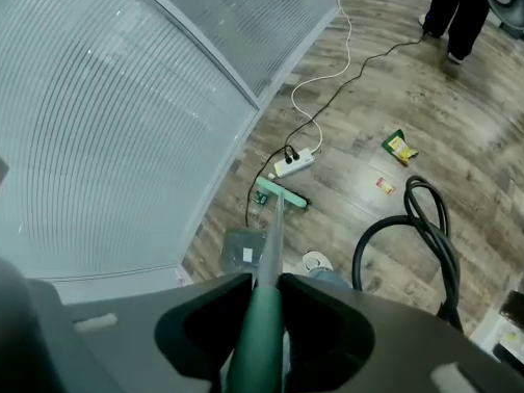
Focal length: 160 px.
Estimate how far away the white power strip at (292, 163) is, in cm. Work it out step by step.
Real size: about 19.4 cm
Edge pixels: (276, 171), (311, 154)
Size in the image = sqrt((311 - 276)^2 + (171 - 154)^2) = 39 px
Distance = focal length * real size / size in the image = 160 * 19.4 / 39 = 79.6 cm
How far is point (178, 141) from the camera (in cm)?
65.8
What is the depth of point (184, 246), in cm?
103.1
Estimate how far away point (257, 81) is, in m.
0.780
